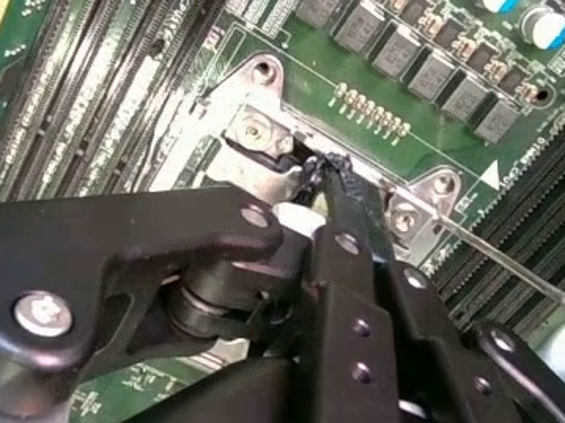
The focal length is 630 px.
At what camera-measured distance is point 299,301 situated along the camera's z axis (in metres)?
0.109

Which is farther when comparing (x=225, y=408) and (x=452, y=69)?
(x=452, y=69)

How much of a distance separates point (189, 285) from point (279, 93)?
6.3 centimetres

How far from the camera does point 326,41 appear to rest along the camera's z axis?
5.94 inches

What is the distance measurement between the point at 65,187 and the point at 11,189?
1.4cm

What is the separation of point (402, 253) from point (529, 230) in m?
0.036

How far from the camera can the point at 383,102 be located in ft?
0.518

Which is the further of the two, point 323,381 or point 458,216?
point 458,216

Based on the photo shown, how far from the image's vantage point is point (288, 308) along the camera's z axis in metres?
0.118

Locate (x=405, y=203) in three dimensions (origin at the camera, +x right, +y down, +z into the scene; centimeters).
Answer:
(3.3, -0.2, 16.6)

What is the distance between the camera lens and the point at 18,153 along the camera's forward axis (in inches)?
6.32

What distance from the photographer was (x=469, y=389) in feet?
0.302

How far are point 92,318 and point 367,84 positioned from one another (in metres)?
0.102

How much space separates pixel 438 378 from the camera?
0.096 m

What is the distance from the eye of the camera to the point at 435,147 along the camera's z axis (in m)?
0.163

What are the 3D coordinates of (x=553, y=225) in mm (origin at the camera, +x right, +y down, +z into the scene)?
(75, 4, 172)

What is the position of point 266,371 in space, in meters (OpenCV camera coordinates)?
(-0.002, 0.023, 0.087)

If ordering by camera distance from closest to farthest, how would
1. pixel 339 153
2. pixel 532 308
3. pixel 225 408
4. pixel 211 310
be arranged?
pixel 225 408
pixel 211 310
pixel 339 153
pixel 532 308

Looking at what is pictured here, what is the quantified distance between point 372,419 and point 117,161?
0.361ft

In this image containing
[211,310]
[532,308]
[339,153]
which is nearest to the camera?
[211,310]

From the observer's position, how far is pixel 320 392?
0.250 feet
